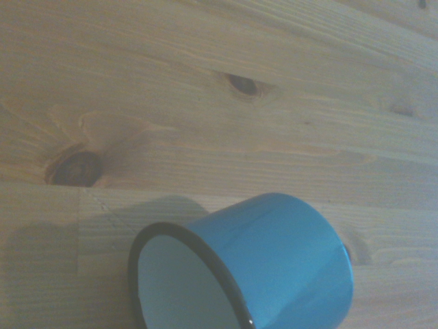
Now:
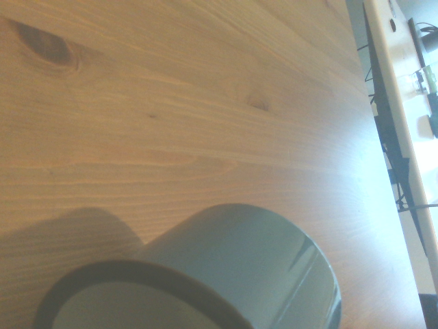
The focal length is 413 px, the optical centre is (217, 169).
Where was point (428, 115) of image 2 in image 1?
out of view
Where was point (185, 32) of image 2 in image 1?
[335, 63]
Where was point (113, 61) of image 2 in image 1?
[282, 89]
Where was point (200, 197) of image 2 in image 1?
[341, 179]
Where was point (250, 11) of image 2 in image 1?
[397, 36]
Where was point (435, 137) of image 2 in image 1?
out of view
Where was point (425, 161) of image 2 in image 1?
out of view
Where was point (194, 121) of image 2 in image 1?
[339, 126]
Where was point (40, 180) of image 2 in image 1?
[240, 159]
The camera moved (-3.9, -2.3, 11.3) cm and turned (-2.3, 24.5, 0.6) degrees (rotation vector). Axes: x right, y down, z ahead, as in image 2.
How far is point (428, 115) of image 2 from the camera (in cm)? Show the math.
Same point in image 1: out of view, so can't triangulate
Depth by eye ≈ 120.7 cm
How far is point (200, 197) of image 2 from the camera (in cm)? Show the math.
Same point in image 1: (341, 179)
Lens distortion: small
With the camera's turn undone = (341, 179) rotated by (2.3, -24.5, -0.6) degrees = (160, 162)
Disparity in x = 160 − 200 = -40 px
Pixels from centre = 160 − 217 = -57 px
Depth = (focal length × move right − pixels from centre × move ahead) ÷ disparity = (413 × (-3.9) − (-57) × 11.3) ÷ (-40) = (-1610.7 − (-644.1)) ÷ (-40) = -966.6 ÷ (-40) = 24.2 cm
